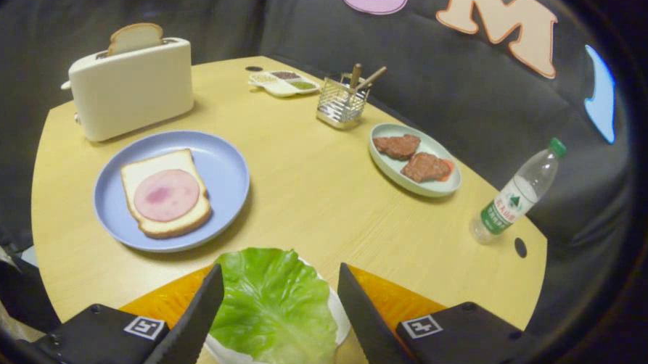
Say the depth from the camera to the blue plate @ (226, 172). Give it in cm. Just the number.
30.5
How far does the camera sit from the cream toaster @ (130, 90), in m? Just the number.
0.246
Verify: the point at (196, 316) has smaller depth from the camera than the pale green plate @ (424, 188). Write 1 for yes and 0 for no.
1
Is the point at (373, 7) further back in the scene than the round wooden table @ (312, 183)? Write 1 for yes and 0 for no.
1
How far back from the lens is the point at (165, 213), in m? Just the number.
0.218
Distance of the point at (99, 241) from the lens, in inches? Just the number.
7.2
